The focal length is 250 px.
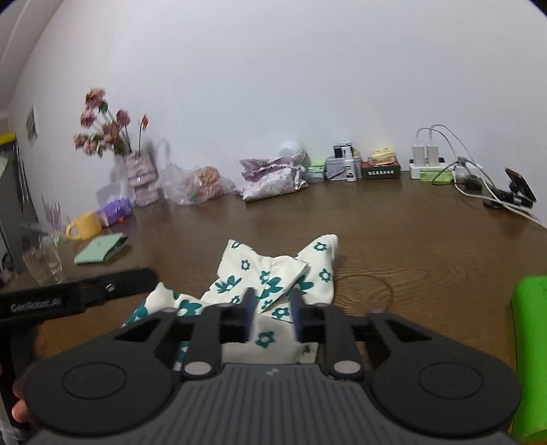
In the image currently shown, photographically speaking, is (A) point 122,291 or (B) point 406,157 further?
(B) point 406,157

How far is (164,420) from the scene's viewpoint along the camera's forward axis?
0.037 metres

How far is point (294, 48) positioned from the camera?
638 millimetres

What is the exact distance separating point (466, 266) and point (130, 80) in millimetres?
1319

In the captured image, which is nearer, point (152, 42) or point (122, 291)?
point (122, 291)

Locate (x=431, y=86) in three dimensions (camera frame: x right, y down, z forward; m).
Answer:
(0.457, -0.428, 0.545)

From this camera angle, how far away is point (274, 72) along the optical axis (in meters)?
0.697

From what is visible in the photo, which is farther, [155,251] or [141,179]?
[141,179]

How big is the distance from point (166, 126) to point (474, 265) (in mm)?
1083

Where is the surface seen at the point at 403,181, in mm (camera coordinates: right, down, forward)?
(330, -134, 583)

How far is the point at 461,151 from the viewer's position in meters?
0.584

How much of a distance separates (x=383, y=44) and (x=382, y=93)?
15.8 cm

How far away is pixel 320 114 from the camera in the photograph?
0.714 meters

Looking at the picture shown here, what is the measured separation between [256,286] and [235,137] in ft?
2.359

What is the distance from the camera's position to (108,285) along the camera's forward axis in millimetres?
183

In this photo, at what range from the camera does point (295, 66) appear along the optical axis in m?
0.665

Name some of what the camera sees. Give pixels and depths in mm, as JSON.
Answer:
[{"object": "cloth", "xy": [274, 277], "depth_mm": 251}, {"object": "brown wooden table", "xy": [410, 239], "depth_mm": 327}, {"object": "white wall", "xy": [274, 85], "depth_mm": 719}]

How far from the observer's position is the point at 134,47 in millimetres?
795
